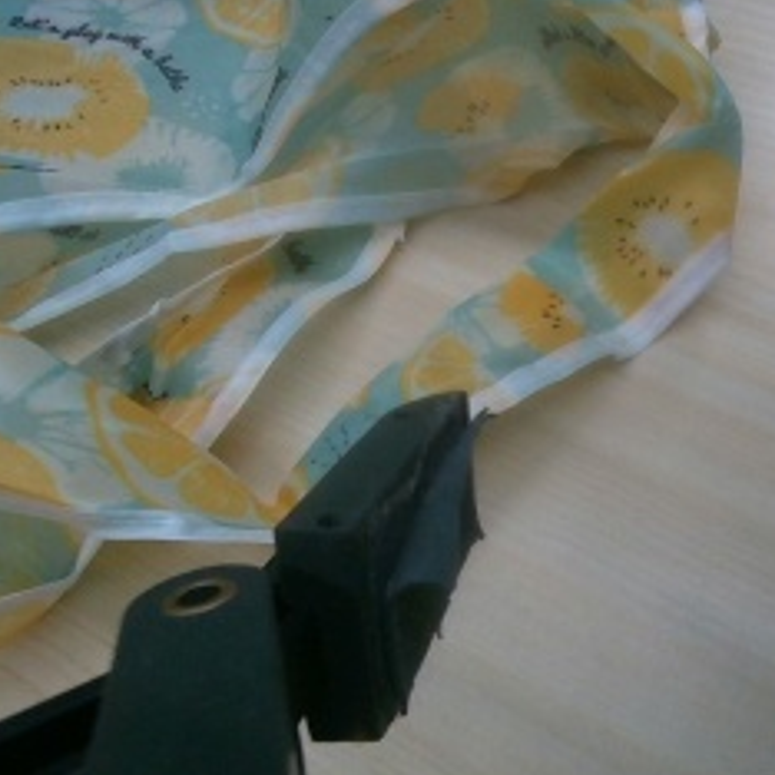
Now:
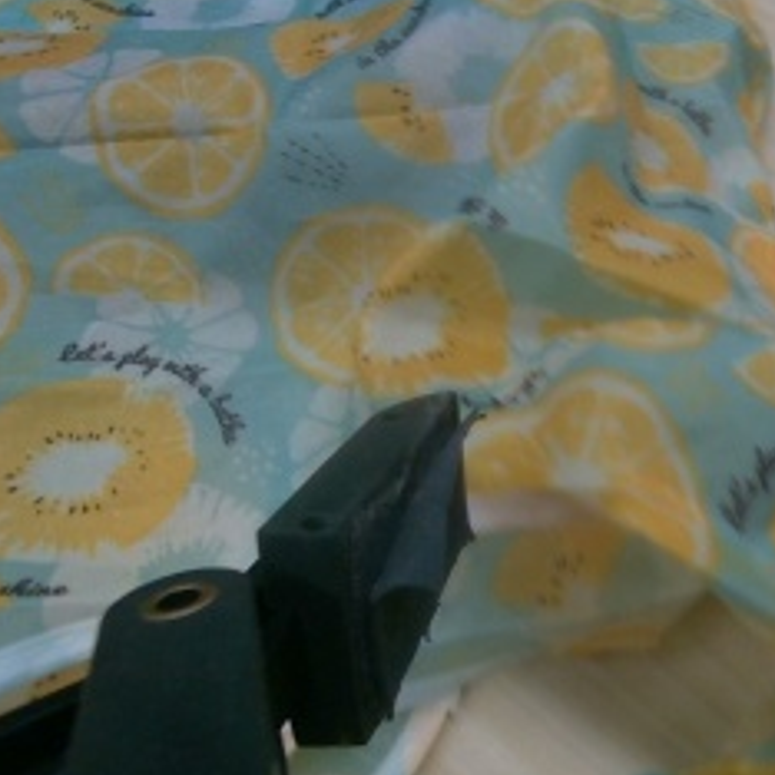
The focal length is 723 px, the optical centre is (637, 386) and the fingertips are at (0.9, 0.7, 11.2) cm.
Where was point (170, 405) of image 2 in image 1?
[118, 64]
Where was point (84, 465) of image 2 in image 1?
[50, 99]
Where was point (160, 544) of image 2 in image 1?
[130, 158]
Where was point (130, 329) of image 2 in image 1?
[69, 12]
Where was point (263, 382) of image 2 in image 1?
[199, 46]
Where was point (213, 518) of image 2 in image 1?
[173, 142]
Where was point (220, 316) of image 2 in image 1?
[151, 3]
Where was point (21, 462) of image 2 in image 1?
out of view
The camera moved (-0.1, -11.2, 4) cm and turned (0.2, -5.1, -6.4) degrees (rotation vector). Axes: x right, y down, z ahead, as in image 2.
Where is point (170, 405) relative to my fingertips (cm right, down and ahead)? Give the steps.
Same point in image 1: (118, 64)
Lens distortion: small
Corrected for the turn = (118, 64) rotated by (-0.2, 5.1, 6.4) degrees = (246, 35)
Shift in y = 35 - 405 = -370 px
Pixels from centre = 35 - 386 = -351 px
Depth = (focal length * move down - pixels from centre * move ahead) / shift = (723 * (-11.2) - (-351) * 4) / (-370) = (-8097.6 - (-1404)) / (-370) = -6693.6 / (-370) = 18.1 cm
Right of the camera = (x - centre x) * depth / focal length = (170 - 637) * 18.1 / 723 = -11.7 cm
Down from the camera = (y - centre y) * depth / focal length = (405 - 386) * 18.1 / 723 = 0.5 cm
From the fingertips = (right, down, depth) - fingertips = (-11.7, 0.5, 18.1) - (0.9, 0.7, 11.2) = (-12.6, -0.2, 6.9) cm
If I closed now, would that point be between the fingertips? no
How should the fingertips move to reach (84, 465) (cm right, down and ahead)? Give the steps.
Same point in image 1: (50, 99)
Lens distortion: small
Corrected for the turn = (50, 99) rotated by (-0.2, 5.1, 6.4) degrees = (183, 63)
Shift in y = 63 - 465 = -402 px
Pixels from centre = 63 - 386 = -323 px
Depth = (focal length * move down - pixels from centre * move ahead) / shift = (723 * (-11.2) - (-323) * 4) / (-402) = (-8097.6 - (-1292)) / (-402) = -6805.6 / (-402) = 16.9 cm
Right of the camera: about -13.1 cm
Down from the camera: about 1.9 cm
From the fingertips = (right, down, depth) - fingertips = (-13.1, 1.9, 16.9) - (0.9, 0.7, 11.2) = (-14.0, 1.2, 5.7) cm
If I closed now, would that point be between the fingertips? no
